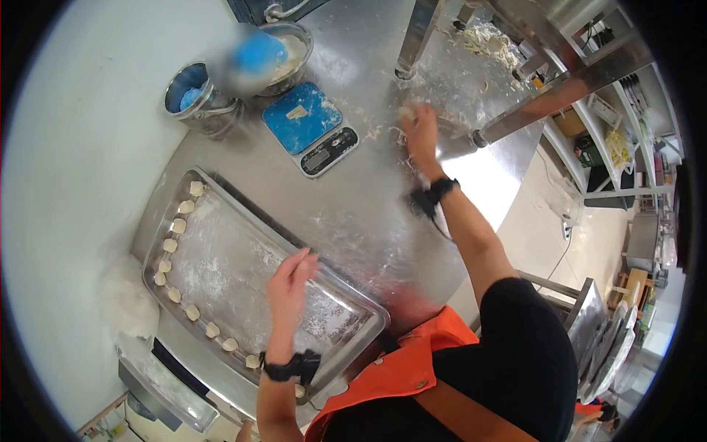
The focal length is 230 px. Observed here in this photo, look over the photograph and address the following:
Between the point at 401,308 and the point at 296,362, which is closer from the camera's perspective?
the point at 296,362

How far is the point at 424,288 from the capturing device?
0.479 metres

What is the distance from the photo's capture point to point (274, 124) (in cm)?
44.3

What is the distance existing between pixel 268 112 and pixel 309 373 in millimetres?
520

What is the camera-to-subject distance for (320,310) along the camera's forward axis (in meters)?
0.474

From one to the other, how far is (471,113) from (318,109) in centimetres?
38.3

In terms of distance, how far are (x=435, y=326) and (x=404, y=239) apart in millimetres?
212

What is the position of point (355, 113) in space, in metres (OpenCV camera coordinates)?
(0.023, -0.234, 0.476)

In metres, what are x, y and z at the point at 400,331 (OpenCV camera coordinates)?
(0.129, 0.269, 0.477)

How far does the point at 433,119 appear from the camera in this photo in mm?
412

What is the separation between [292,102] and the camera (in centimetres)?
44.1

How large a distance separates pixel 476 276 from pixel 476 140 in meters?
0.348

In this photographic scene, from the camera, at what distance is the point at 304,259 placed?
0.357 m

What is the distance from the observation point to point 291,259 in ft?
1.135

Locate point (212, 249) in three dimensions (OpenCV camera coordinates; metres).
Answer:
(-0.319, 0.078, 0.473)

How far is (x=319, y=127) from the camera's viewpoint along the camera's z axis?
44.7cm

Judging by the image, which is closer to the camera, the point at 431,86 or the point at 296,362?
the point at 296,362

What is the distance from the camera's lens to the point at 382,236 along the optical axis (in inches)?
19.03

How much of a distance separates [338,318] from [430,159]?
39.0 cm

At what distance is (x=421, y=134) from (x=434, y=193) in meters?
0.120
